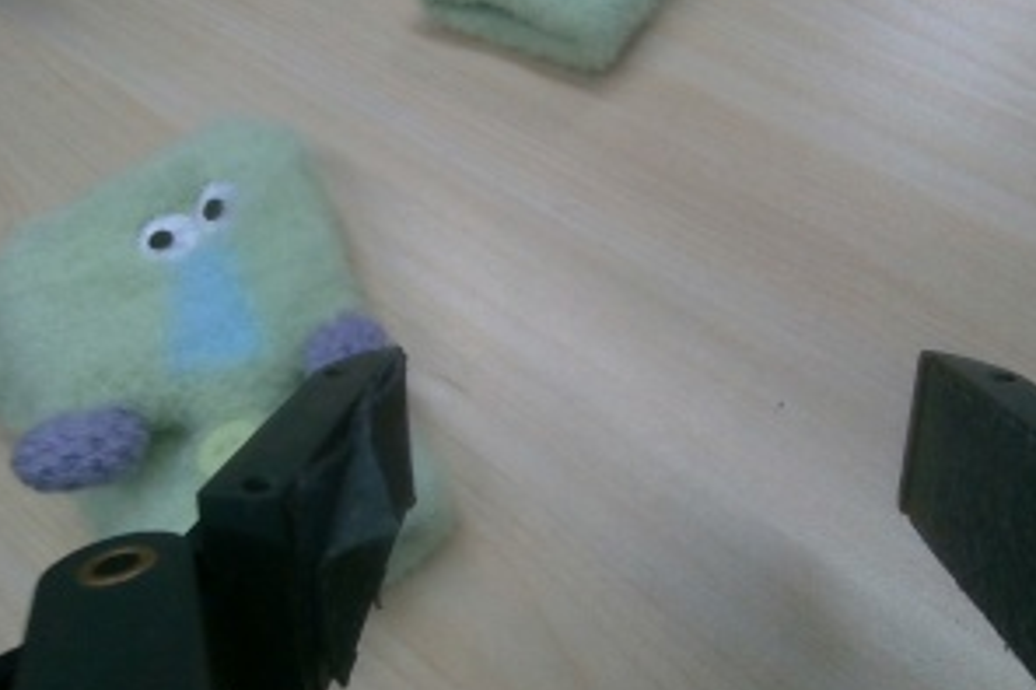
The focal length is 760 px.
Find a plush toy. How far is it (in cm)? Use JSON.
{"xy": [169, 299], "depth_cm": 15.2}
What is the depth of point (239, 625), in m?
0.067
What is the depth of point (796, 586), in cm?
13.3
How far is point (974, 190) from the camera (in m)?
0.170
